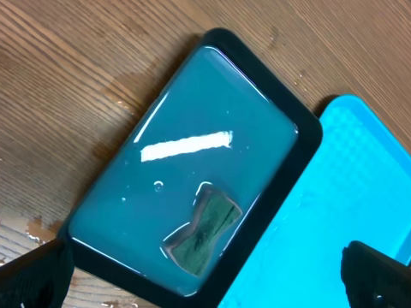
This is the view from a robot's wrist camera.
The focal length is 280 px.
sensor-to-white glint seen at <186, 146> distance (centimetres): 31.1
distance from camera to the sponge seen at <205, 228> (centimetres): 30.5
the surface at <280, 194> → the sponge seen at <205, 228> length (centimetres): 9.8
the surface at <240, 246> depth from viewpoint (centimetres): 32.6
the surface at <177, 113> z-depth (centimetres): 30.4
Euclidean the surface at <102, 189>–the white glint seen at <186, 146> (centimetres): 9.9
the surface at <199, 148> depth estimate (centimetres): 31.7
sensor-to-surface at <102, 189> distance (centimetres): 28.4
